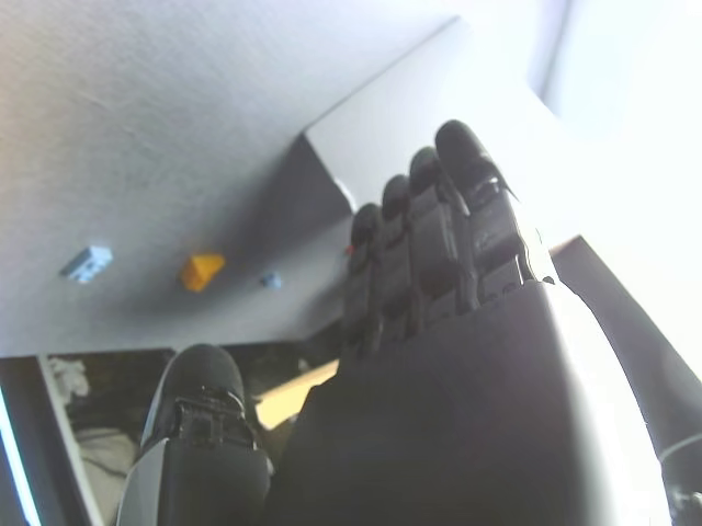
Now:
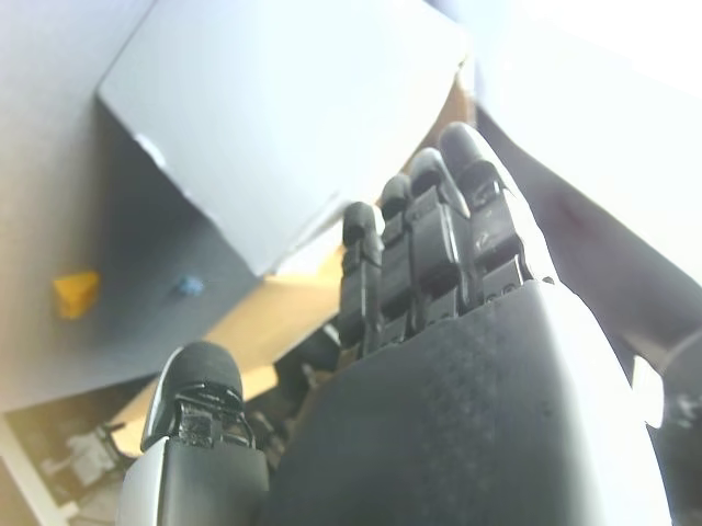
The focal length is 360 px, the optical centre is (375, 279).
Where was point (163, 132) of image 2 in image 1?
[358, 183]
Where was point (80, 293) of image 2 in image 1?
[211, 272]
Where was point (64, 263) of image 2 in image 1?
[208, 246]
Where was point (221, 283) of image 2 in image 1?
[294, 282]
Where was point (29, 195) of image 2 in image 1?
[219, 193]
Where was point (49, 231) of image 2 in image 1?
[215, 221]
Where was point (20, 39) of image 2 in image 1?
[279, 91]
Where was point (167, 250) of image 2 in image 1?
[276, 250]
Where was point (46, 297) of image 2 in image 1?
[181, 269]
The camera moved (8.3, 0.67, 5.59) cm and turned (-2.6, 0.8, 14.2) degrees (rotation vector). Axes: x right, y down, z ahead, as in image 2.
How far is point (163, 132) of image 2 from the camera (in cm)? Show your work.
Match in image 1: (358, 183)
Lens distortion: small
With the camera's turn undone = (358, 183) rotated by (2.6, -0.8, -14.2) degrees = (327, 173)
Parallax in x = 327 - 163 = 164 px
Pixels from centre = 327 - 375 = -48 px
Depth = (focal length · move right - pixels from centre · move ahead) / parallax = (360 · 8.3 - (-48) · 5.59) / 164 = (2988 - (-268.32)) / 164 = 3256.32 / 164 = 19.9 cm
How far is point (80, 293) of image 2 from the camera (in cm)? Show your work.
Match in image 1: (211, 272)
Lens distortion: small
With the camera's turn undone = (211, 272) rotated by (2.6, -0.8, -14.2) degrees = (206, 297)
Parallax in x = 206 - 80 = 126 px
Pixels from centre = 206 - 375 = -169 px
Depth = (focal length · move right - pixels from centre · move ahead) / parallax = (360 · 8.3 - (-169) · 5.59) / 126 = (2988 - (-944.71)) / 126 = 3932.71 / 126 = 31.2 cm
